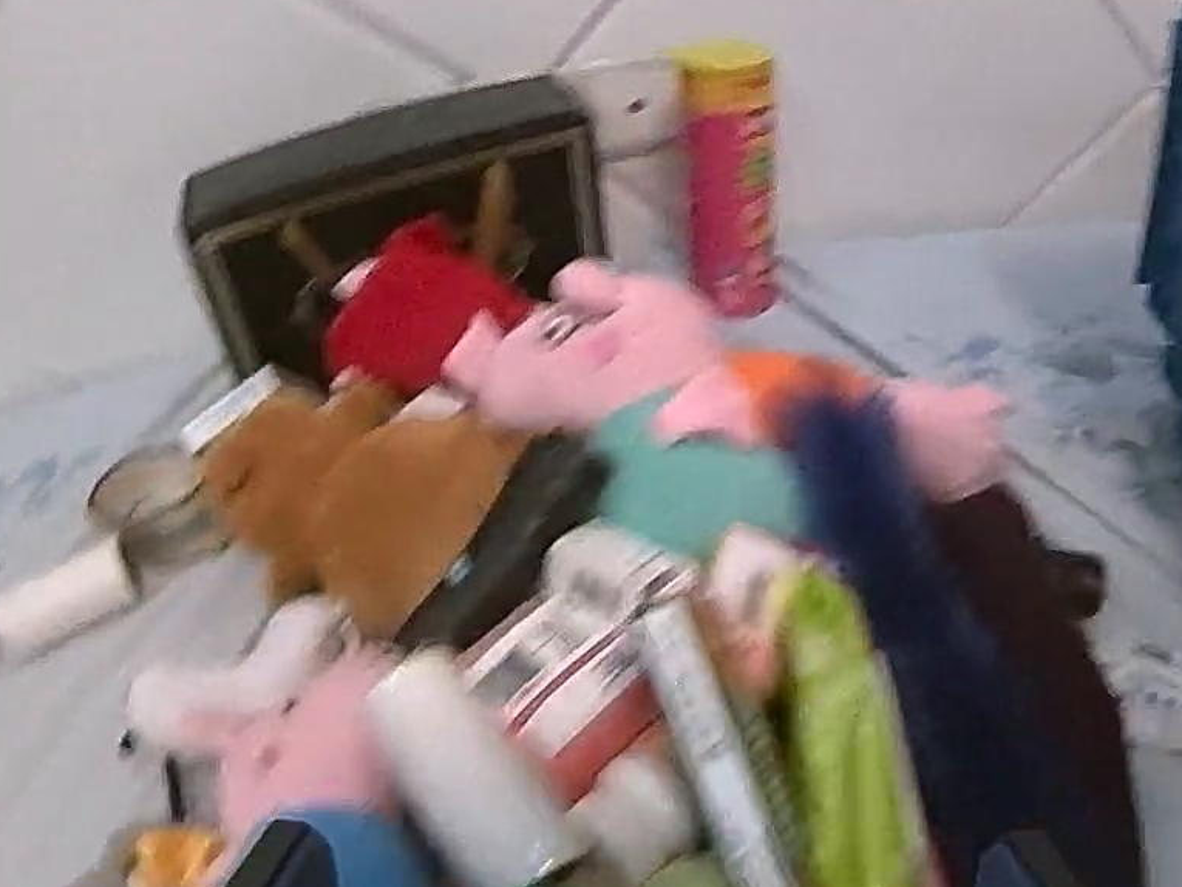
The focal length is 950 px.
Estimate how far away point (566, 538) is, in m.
0.43
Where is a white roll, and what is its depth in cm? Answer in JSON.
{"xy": [492, 816], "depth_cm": 33.4}
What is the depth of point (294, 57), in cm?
59.8
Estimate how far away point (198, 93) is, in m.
0.60
